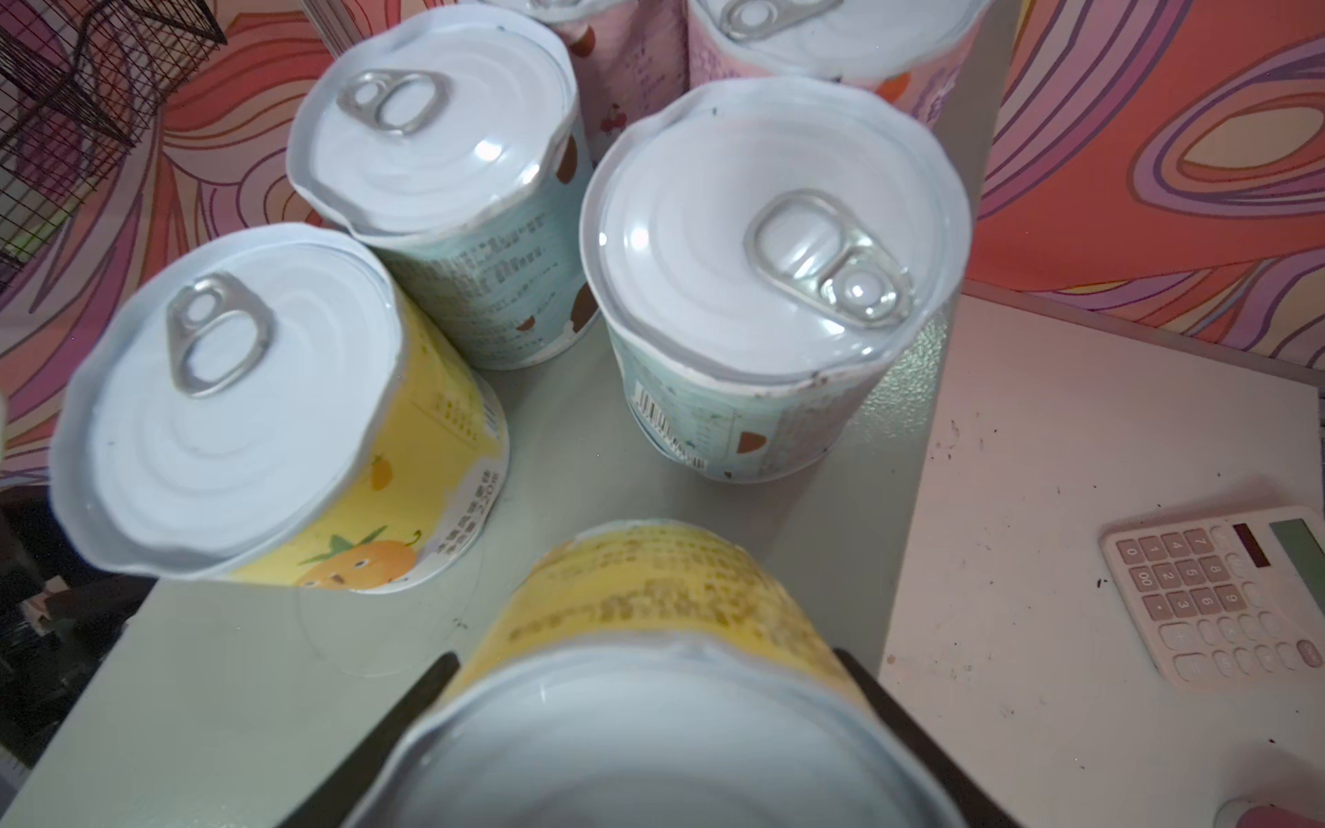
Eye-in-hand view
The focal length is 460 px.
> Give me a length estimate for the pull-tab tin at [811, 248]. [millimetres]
33
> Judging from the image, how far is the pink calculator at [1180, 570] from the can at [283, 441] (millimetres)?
630
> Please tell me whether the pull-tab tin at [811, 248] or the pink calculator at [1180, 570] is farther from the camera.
pink calculator
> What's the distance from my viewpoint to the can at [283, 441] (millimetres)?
92
